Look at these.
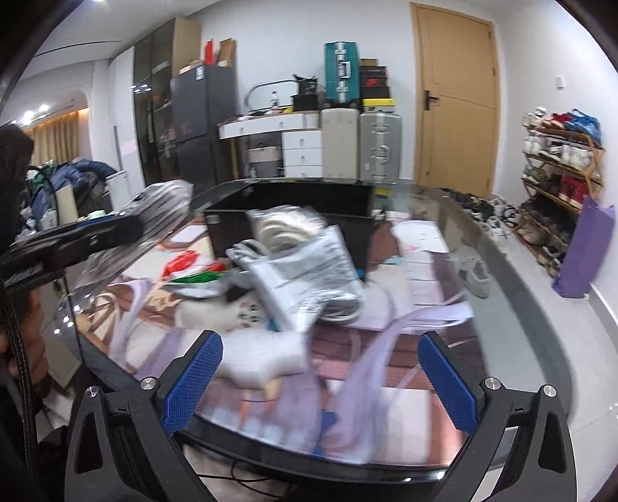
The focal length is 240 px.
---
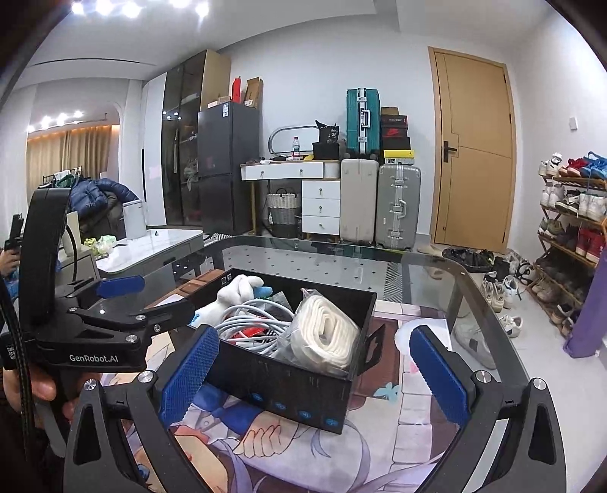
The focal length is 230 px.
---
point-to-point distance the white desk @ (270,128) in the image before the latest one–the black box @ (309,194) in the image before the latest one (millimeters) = 1882
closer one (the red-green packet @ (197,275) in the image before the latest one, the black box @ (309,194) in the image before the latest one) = red-green packet
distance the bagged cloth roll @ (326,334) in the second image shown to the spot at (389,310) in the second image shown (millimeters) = 188
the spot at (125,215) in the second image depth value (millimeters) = 1020
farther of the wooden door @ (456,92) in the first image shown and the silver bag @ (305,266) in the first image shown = wooden door
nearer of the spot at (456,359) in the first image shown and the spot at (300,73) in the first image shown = spot at (456,359) in the first image shown
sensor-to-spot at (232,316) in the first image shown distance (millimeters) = 169
